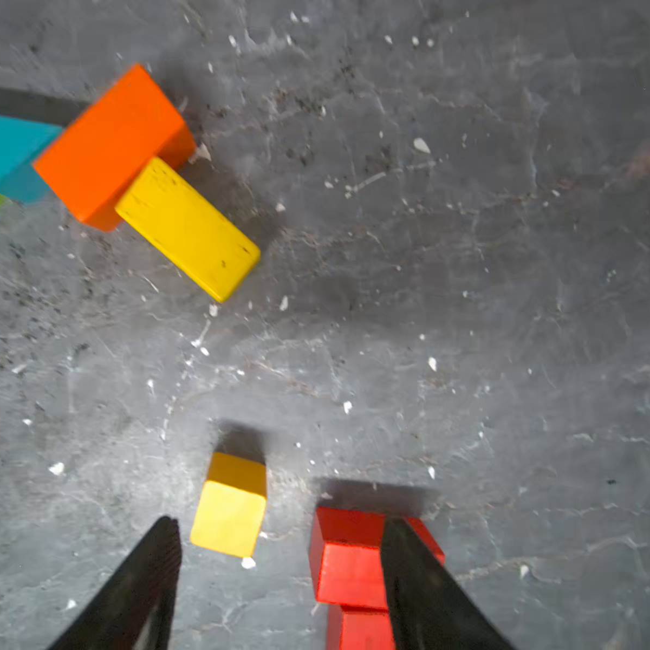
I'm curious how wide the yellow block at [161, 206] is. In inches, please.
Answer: 1.1 inches
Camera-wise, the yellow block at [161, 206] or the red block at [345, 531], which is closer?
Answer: the yellow block
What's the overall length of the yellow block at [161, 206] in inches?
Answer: 2.3 inches
